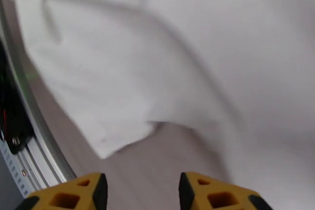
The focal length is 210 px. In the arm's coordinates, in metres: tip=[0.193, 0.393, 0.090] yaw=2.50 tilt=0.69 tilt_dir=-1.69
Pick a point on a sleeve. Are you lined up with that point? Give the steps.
Sleeve: pixel (117, 75)
Going straight down, the gripper lands at: (187, 148)
Offset right in the picture ≈ -0.061 m
Offset up in the picture ≈ 0.064 m
Picture right, in the arm's axes = (cos(yaw), sin(yaw)) = (cos(2.50), sin(2.50)) = (-0.801, 0.598)
Picture up, in the arm's axes = (-sin(yaw), cos(yaw)) = (-0.598, -0.801)
Move = offset right * picture right + offset up * picture up = -0.061 * (-0.801, 0.598) + 0.064 * (-0.598, -0.801) = (0.011, -0.088) m
New position = tip + move = (0.193, 0.393) + (0.011, -0.088) = (0.204, 0.305) m
Length of the move = sqrt(0.011^2 + (-0.088)^2) = 0.089 m
Lined up (within 0.02 m)? 0.089 >= 0.02, so no
